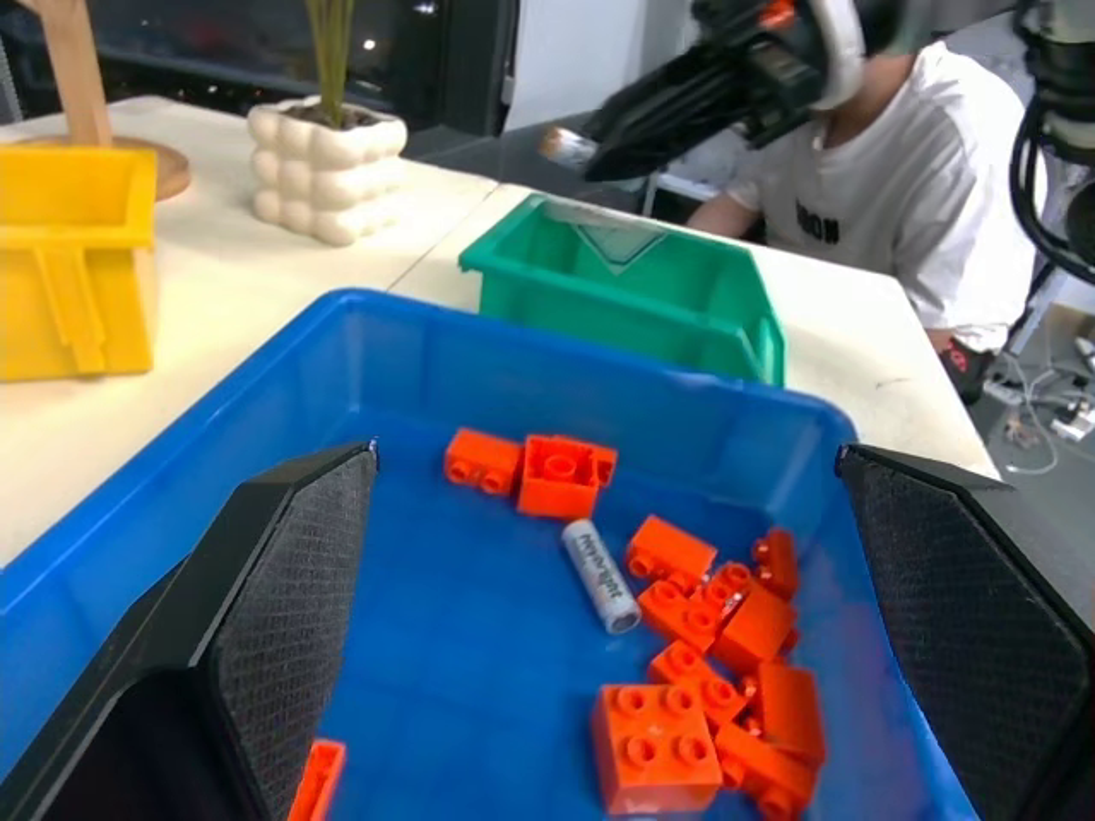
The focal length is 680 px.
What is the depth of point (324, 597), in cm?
7.8
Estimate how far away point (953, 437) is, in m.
0.429
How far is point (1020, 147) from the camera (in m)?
0.345
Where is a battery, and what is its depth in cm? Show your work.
Position in the image: (618, 608)
Edge pixels: (574, 522), (627, 627)
Span in the image = √((627 − 574)² + (627 − 522)²) = 118 px
Physical span ≈ 4.5 cm
Distance = focal length × physical span ÷ span in the image = 680 × 4.5 ÷ 118 = 25.9 cm
